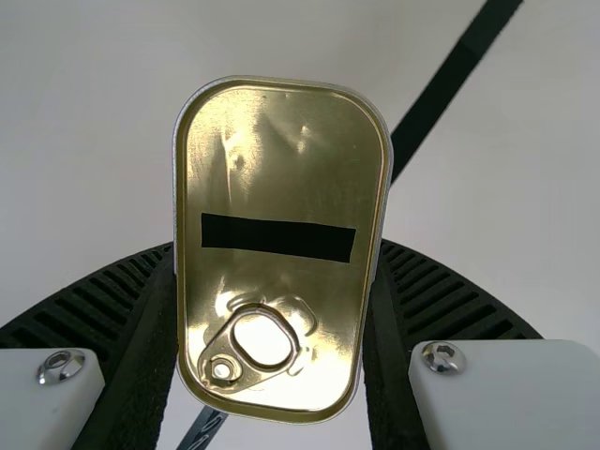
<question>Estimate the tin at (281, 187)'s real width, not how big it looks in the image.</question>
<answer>roughly 5.4 cm</answer>
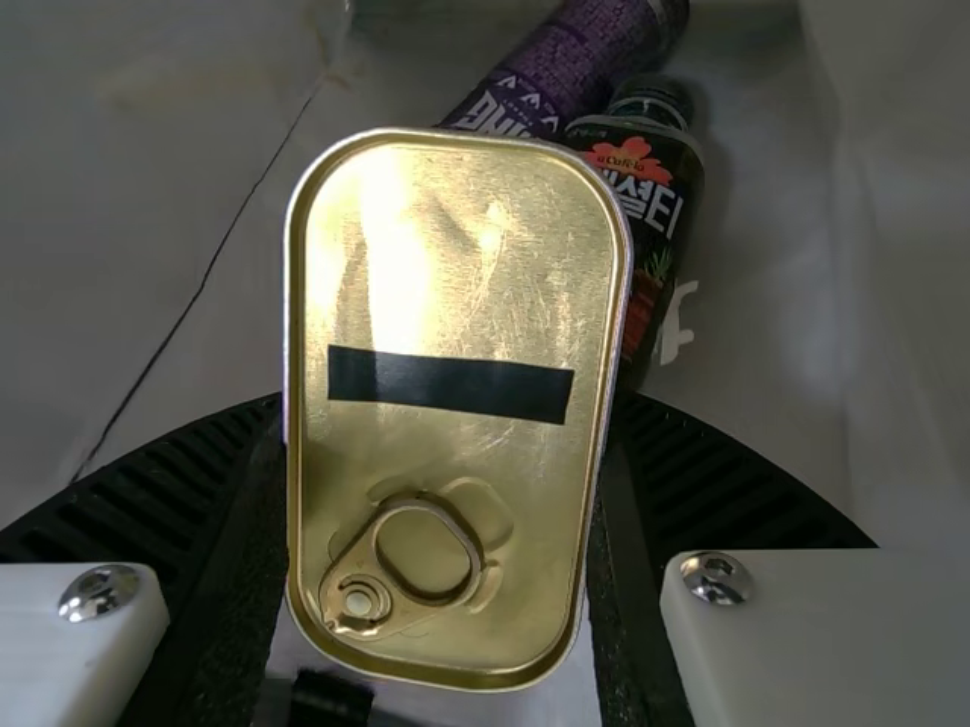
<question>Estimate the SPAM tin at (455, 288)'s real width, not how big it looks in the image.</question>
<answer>roughly 5.4 cm</answer>
